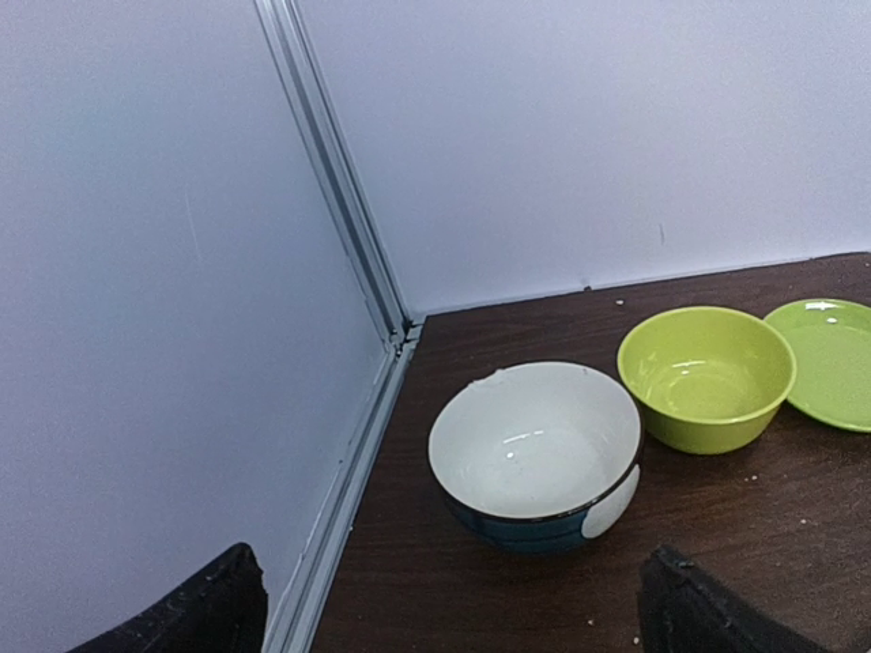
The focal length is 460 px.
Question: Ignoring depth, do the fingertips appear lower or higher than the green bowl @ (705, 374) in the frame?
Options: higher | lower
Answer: lower

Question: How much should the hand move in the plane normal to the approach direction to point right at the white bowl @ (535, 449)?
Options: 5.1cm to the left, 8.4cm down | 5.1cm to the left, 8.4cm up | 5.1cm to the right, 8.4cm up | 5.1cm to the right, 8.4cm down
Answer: 5.1cm to the right, 8.4cm down

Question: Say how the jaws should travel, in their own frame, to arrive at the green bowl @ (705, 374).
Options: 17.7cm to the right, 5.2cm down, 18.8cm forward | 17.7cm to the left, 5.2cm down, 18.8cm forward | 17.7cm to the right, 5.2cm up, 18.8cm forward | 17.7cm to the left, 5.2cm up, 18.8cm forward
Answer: 17.7cm to the right, 5.2cm down, 18.8cm forward

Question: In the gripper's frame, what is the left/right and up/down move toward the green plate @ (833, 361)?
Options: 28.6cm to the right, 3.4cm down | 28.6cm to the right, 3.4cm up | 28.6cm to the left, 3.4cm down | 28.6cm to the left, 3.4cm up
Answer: 28.6cm to the right, 3.4cm down

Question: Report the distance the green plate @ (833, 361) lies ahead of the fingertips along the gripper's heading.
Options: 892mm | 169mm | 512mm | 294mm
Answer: 169mm

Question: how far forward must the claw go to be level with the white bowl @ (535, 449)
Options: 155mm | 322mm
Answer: 155mm

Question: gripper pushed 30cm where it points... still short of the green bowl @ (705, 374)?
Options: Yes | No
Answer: No

